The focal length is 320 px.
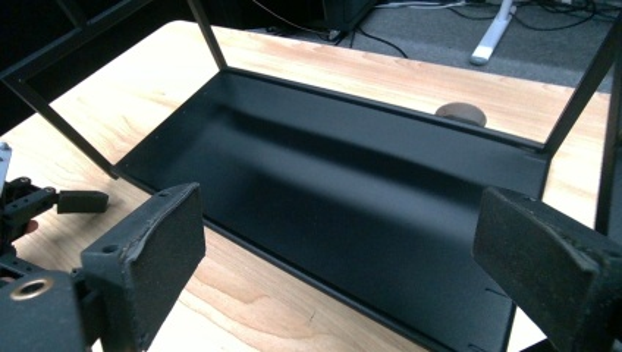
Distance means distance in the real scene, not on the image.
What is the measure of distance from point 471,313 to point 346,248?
0.290 ft

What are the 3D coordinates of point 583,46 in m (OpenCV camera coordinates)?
(1.166, -0.558, 1.350)

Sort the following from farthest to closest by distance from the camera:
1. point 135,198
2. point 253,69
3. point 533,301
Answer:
point 253,69 → point 135,198 → point 533,301

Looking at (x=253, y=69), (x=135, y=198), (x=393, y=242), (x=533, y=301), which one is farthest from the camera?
(x=253, y=69)

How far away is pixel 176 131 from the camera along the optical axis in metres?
0.349

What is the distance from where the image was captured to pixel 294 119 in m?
0.329

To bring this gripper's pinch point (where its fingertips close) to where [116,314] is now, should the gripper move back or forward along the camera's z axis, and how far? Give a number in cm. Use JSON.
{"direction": "back", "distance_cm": 5.0}

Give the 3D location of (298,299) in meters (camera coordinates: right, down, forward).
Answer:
(-0.008, 0.087, 0.224)

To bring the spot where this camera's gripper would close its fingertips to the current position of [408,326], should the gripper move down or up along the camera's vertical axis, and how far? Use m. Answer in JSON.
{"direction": "down", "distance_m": 0.084}

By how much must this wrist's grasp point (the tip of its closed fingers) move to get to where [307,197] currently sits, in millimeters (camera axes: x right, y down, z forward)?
(-11, 9, 156)

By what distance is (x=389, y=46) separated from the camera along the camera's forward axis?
1.604 m

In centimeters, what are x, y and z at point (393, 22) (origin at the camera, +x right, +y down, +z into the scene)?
(46.2, -84.7, 173.9)

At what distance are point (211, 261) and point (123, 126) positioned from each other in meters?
0.241

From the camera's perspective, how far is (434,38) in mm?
1585

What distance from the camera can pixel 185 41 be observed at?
19.95 inches

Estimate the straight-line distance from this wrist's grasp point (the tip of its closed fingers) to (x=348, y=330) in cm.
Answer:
13.3

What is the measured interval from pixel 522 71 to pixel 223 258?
151.5 cm

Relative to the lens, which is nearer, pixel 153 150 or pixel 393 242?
pixel 393 242

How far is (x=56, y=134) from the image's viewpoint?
15.84 inches

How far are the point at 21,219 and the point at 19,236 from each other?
0.029 meters

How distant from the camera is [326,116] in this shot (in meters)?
0.323

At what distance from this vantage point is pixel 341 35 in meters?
1.718

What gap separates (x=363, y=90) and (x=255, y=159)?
0.488 feet

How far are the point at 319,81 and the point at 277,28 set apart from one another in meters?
1.460

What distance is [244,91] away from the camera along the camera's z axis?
374mm
